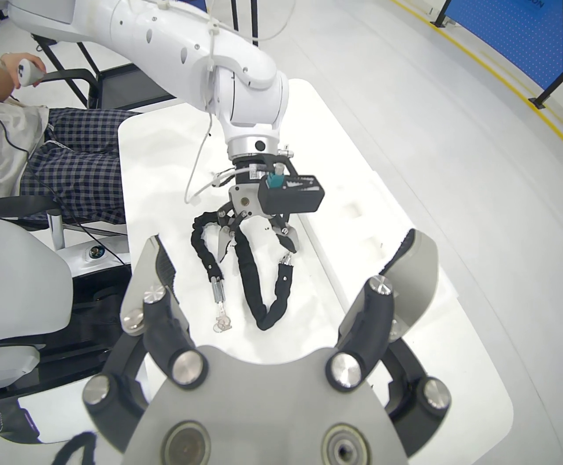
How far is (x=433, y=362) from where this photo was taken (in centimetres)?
36.6

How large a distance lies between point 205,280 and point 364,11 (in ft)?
11.046

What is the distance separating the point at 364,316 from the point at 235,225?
0.257 meters

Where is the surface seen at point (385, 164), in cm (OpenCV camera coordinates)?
(72.0, -37.3, 132.6)

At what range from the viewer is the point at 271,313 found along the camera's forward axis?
381 millimetres

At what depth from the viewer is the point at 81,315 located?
0.647 metres

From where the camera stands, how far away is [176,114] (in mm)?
602

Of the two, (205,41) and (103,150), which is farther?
(103,150)

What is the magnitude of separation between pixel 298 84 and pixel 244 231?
51.7 centimetres

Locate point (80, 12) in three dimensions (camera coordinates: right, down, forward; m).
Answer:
(-0.243, -0.263, 0.229)

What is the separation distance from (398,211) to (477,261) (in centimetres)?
106.9

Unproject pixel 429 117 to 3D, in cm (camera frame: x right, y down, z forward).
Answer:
(118.5, -79.0, 151.2)

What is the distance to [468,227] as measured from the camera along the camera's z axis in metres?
1.151

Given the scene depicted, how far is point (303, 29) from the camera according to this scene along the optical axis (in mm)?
1998

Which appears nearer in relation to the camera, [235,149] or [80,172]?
[235,149]

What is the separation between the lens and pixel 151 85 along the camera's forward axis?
0.970 meters

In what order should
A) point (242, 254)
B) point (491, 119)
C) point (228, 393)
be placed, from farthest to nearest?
1. point (491, 119)
2. point (242, 254)
3. point (228, 393)

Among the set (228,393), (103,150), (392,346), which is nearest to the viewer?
(228,393)

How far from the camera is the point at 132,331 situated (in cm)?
7.8

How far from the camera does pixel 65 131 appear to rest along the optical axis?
616mm

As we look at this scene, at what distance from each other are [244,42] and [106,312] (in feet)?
2.834

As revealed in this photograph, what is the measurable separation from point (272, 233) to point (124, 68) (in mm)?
1243

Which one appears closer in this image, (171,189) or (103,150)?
(171,189)
